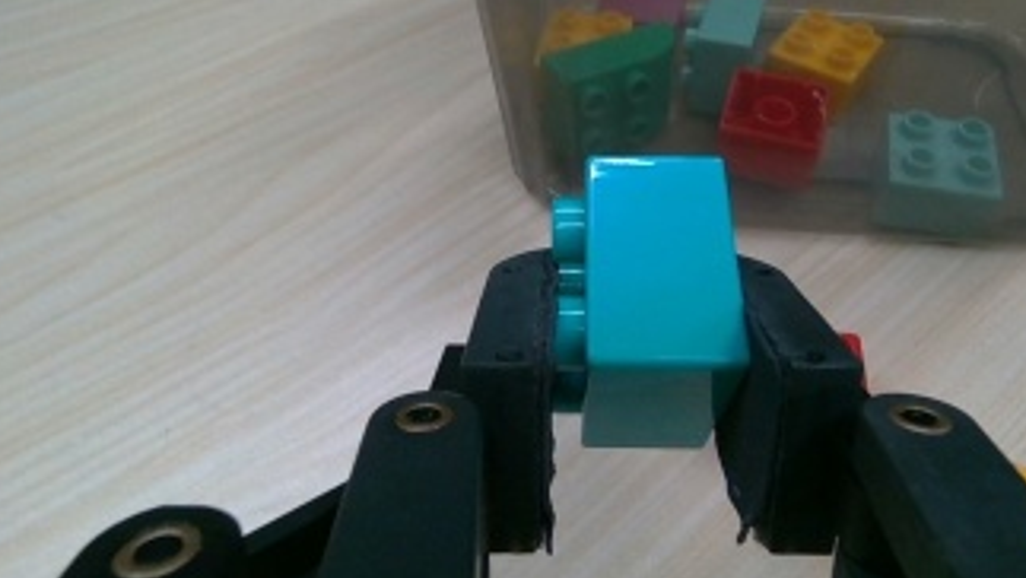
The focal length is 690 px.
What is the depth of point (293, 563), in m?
0.066
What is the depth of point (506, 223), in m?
0.229
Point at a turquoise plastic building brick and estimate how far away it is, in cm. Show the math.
Position in the image: (643, 236)
Endpoints: (646, 160), (655, 446)
Size in pixels = √((655 - 646)² + (446 - 160)²) = 286 px
Actual size ≈ 4.2 cm
Distance from the camera = focal length · actual size / size in pixels = 690 · 4.2 / 286 = 10.1 cm
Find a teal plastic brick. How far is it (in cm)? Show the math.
Position in the image: (719, 42)
Endpoints: (684, 43), (749, 56)
Size in pixels = √((749 - 684)² + (56 - 43)²) = 66 px
Actual size ≈ 1.6 cm
Distance from the camera = focal length · actual size / size in pixels = 690 · 1.6 / 66 = 16.7 cm
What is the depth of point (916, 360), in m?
0.196
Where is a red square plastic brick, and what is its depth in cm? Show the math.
Position in the image: (776, 112)
Endpoints: (721, 120), (825, 138)
Size in pixels = √((825 - 721)² + (138 - 120)²) = 106 px
Actual size ≈ 2.9 cm
Distance from the camera = focal length · actual size / size in pixels = 690 · 2.9 / 106 = 18.9 cm
